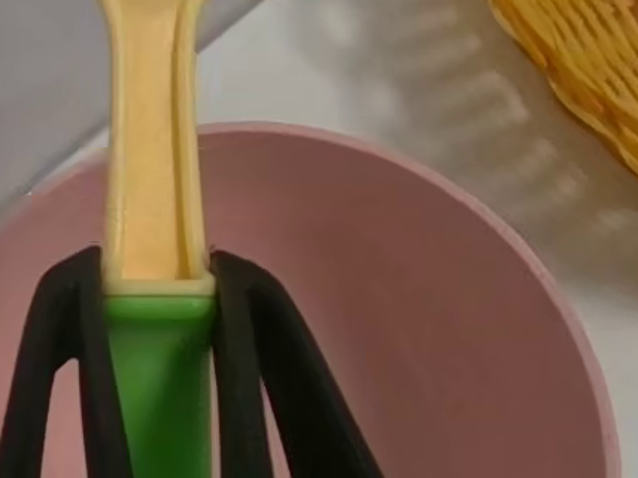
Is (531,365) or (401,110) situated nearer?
(531,365)

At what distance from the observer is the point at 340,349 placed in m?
0.251

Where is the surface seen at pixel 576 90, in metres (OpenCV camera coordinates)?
(0.062, -0.037, 0.269)

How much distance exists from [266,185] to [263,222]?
0.038 feet

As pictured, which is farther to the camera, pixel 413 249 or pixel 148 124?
pixel 413 249

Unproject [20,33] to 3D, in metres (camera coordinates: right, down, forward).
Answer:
(-0.082, -0.057, 0.259)

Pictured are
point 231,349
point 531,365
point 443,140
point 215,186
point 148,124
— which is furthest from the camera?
point 443,140

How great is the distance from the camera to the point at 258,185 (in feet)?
0.787

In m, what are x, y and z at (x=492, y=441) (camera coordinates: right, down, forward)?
(0.036, 0.044, 0.219)

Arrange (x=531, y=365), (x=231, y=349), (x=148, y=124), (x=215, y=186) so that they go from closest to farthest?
(x=231, y=349)
(x=148, y=124)
(x=531, y=365)
(x=215, y=186)

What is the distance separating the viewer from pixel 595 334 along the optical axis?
286mm

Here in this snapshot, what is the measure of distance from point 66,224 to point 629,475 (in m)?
0.159

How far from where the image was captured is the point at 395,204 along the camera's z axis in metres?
0.225

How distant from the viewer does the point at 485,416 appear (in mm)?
222

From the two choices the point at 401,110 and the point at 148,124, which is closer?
the point at 148,124

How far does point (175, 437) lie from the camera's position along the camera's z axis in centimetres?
13.8

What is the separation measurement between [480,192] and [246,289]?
173 mm

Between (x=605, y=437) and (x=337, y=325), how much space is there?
74 millimetres

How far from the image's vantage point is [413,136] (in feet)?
1.030

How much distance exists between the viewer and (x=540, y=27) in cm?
27.6

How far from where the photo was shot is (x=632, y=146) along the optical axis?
26.4 cm

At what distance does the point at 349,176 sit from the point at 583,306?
9.5cm
